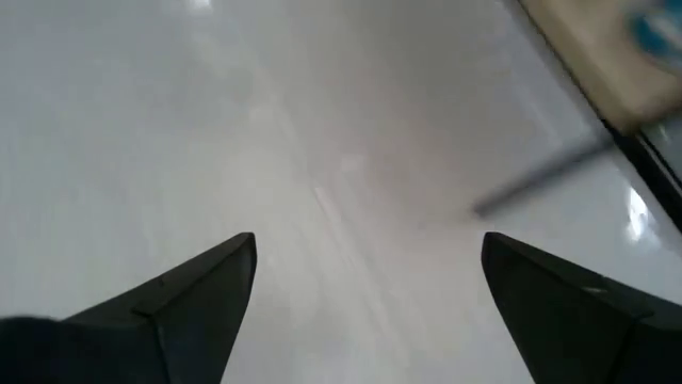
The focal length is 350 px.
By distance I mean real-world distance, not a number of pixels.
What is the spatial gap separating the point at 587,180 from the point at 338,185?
0.816 feet

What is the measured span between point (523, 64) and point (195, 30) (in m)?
0.336

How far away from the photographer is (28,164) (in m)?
0.248

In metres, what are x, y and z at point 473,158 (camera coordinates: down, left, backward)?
(-0.031, -0.120, -0.321)

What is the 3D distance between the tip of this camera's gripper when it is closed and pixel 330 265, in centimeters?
16.1

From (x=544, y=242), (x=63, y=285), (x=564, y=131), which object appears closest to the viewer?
(x=63, y=285)

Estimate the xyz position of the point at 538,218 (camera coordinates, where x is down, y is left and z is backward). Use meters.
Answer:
(0.024, -0.176, -0.313)

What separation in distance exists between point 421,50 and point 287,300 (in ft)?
0.895

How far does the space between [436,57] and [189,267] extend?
1.121 feet

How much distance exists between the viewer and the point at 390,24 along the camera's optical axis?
1.173ft

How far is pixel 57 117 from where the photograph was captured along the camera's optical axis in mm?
263

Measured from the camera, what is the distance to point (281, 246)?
263 mm

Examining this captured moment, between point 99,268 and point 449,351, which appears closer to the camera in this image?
point 99,268

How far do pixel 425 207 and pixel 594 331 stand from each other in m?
0.230

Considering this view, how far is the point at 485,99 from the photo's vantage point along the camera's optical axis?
0.348m

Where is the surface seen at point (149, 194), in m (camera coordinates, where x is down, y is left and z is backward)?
(0.002, 0.145, -0.257)

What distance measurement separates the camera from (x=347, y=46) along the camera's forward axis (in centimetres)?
33.8

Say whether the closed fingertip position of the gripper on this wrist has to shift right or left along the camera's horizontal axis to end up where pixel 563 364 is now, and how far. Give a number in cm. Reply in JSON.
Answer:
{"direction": "right", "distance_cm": 3.8}

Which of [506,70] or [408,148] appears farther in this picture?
[506,70]

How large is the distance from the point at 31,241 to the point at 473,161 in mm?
348

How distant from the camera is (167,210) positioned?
25.6 cm

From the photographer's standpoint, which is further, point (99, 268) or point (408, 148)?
point (408, 148)

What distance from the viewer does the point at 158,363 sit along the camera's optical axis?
59 mm

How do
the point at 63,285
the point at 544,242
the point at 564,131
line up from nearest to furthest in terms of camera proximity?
the point at 63,285 → the point at 544,242 → the point at 564,131

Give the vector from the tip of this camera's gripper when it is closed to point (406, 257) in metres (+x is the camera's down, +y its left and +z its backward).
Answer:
(0.034, -0.039, -0.169)

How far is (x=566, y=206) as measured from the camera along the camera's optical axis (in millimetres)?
323

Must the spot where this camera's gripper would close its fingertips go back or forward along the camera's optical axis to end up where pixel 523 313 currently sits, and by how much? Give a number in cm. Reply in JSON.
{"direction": "back", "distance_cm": 2.1}
